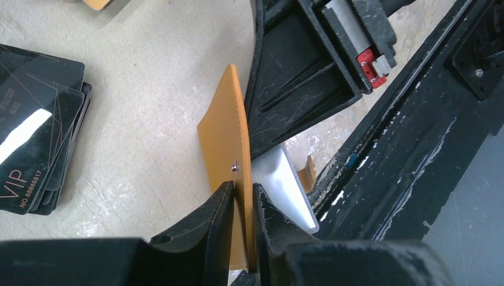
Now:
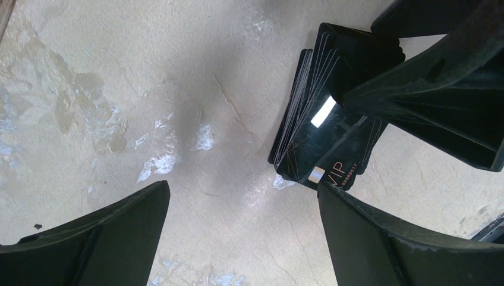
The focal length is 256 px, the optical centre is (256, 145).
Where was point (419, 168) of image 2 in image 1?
[157, 197]
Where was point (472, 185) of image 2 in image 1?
hidden
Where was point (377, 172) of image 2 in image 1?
[106, 202]
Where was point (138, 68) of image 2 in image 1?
out of view
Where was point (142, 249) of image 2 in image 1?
on the gripper
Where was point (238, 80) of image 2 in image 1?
out of view
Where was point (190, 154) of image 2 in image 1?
out of view
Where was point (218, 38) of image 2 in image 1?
out of view
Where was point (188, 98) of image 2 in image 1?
out of view
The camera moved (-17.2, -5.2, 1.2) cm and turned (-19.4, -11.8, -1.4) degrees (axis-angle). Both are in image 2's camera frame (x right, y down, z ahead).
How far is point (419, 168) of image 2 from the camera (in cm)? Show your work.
Match in image 1: (157, 197)
Lens distortion: small
Corrected for the turn = (157, 197) rotated by (19.4, 11.8, 1.4) degrees = (215, 107)
Shift in x = 215 - 419 = -204 px
Pixels from centre = 215 - 256 = -41 px
Depth = (focal length · move right - pixels from centre · move ahead) / shift = (256 · (-17.2) - (-41) · 1.2) / (-204) = (-4403.2 - (-49.2)) / (-204) = -4354 / (-204) = 21.3 cm
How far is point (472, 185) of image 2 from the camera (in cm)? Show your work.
Match in image 1: hidden, so can't triangulate
Depth ≈ 21.9 cm
